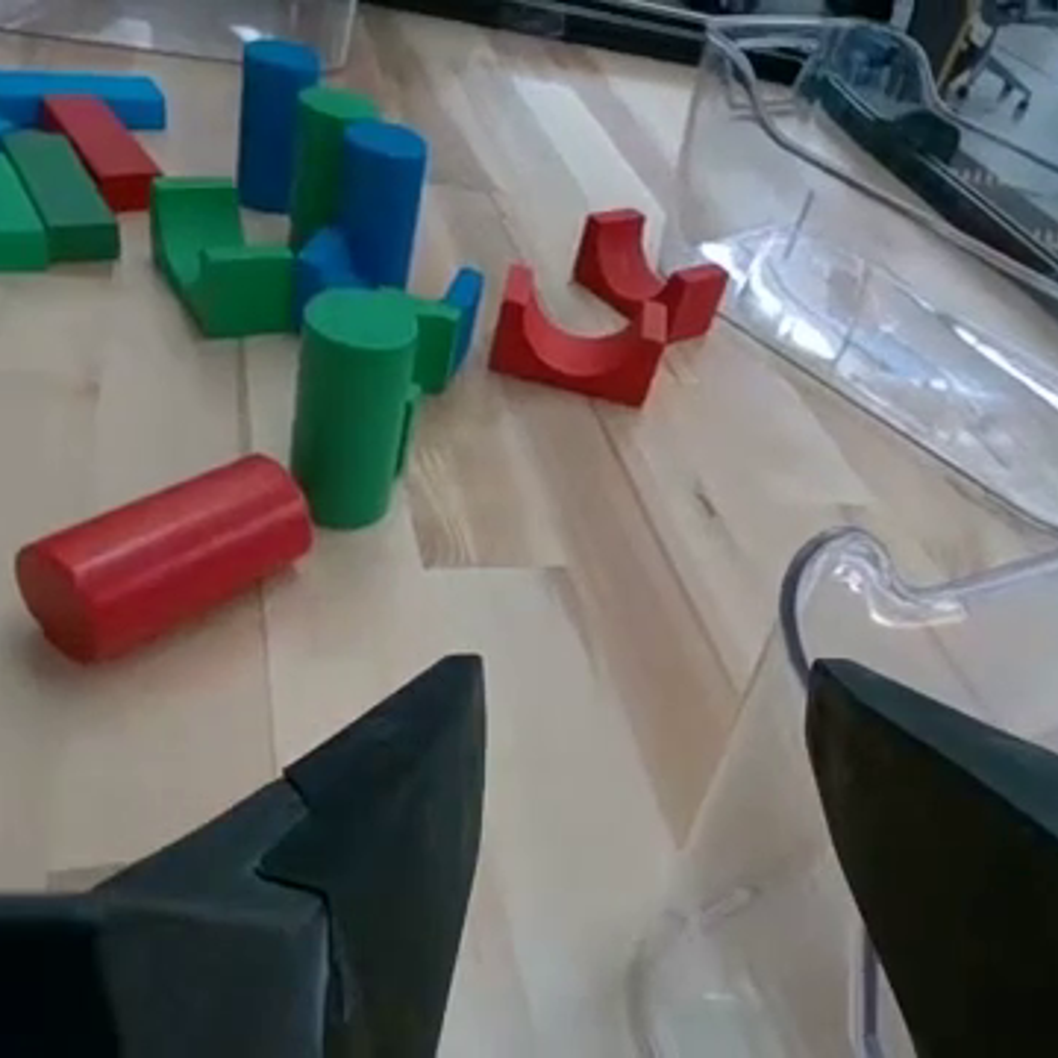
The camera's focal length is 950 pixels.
Which side edge, right or left, would the red bar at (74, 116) leave the frame through if it took the longest horizontal path out? Answer: right
Does the red cylinder at (171, 553) lie within pixel columns 0 to width / 2? Answer: yes
Which side of the red arch block at (603, 365), left or right from the camera's view, can a gripper come in from sideways with no risk of bumping the red bar? Answer: right
Picture a shutter sliding up over the image from the bottom. Which gets covered first: the red bar or the red arch block at (603, 365)? Answer: the red arch block
Suppose a coordinate system puts the red arch block at (603, 365) at a lower x than the red cylinder at (171, 553). Toward which image side, left or right, does x increase? Answer: left
